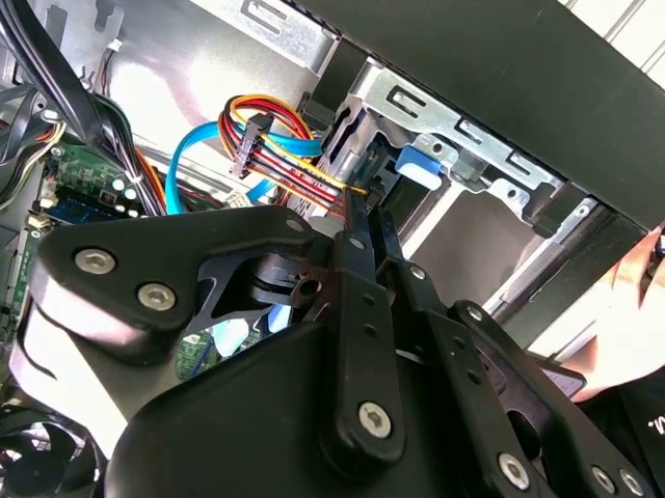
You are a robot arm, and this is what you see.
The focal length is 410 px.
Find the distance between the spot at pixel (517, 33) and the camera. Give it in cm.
11.1 centimetres

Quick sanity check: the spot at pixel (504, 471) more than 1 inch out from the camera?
yes

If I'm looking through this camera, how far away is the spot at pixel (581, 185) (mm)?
136 millimetres

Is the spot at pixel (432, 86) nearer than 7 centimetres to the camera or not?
no

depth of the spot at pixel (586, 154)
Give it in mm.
131 millimetres

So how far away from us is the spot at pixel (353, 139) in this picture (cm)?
16.8 centimetres

